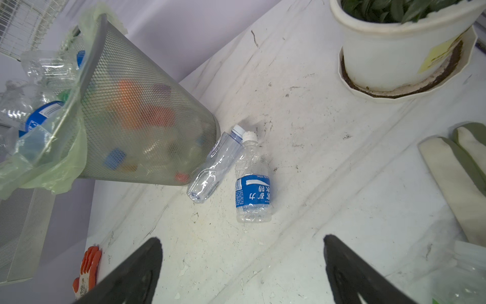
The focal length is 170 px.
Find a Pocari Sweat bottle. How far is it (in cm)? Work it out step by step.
Location: (252, 196)
Edge pixels: (251, 131), (253, 222)
Apparent size = √((253 − 251)² + (222 − 131)²) = 91 px
Real size ≈ 15.9 cm
Distance = focal length × real size / apparent size = 170 × 15.9 / 91 = 29.7 cm
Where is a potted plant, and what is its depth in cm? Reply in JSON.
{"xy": [402, 36], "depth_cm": 17.6}
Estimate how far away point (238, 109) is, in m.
0.437
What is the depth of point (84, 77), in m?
0.191
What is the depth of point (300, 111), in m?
0.352
